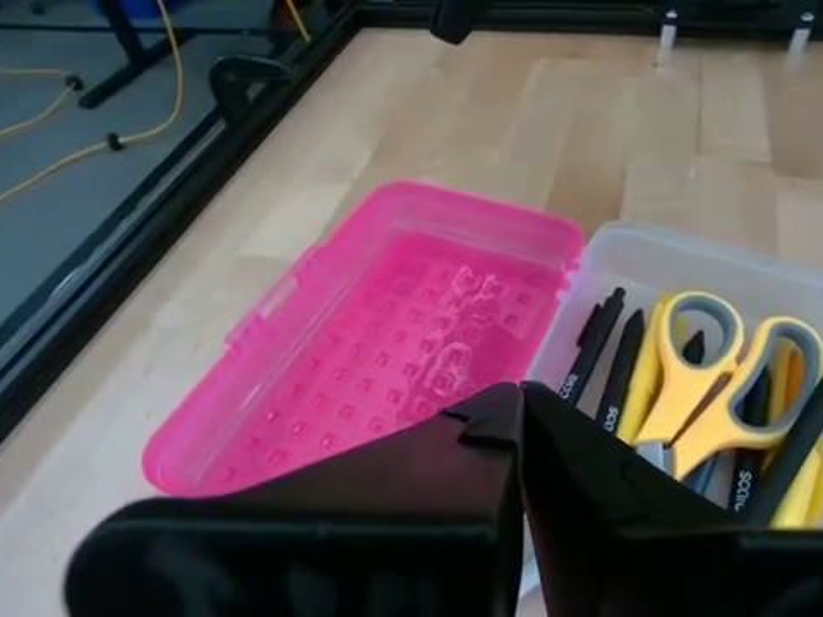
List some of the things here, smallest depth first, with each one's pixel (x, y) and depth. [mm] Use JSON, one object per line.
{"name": "yellow marker", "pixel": [792, 511], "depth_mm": 211}
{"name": "black marker", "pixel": [748, 463], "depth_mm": 231}
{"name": "yellow marker", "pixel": [643, 381], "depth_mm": 257}
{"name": "black marker", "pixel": [616, 388], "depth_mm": 258}
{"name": "black marker", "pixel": [693, 352], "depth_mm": 268}
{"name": "black marker", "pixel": [597, 328], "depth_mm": 282}

